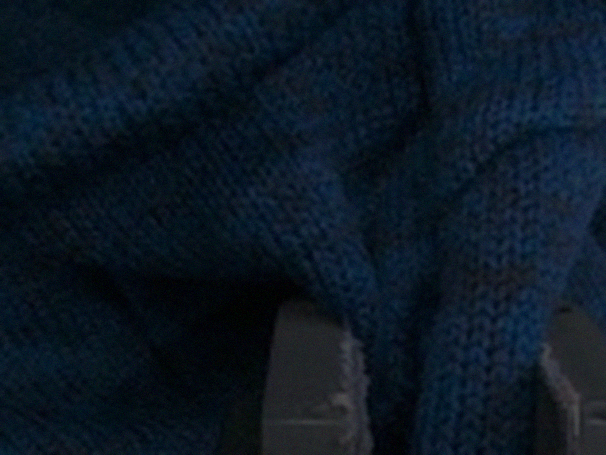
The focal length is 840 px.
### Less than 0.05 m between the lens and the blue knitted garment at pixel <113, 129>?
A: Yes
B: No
B

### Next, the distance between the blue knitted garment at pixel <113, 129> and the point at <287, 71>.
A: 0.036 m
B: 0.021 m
B

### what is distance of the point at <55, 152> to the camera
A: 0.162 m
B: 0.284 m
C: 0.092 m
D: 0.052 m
C

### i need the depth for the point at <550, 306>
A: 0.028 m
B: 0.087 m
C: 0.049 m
B

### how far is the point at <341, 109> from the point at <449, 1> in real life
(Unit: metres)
0.017 m

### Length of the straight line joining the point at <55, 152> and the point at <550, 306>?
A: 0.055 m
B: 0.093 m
A

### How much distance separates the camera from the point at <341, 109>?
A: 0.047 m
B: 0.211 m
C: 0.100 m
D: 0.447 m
C

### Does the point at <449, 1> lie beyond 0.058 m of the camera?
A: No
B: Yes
B

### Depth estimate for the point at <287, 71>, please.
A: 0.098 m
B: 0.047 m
A

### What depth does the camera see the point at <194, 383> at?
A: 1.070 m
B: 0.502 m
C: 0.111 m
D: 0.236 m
C

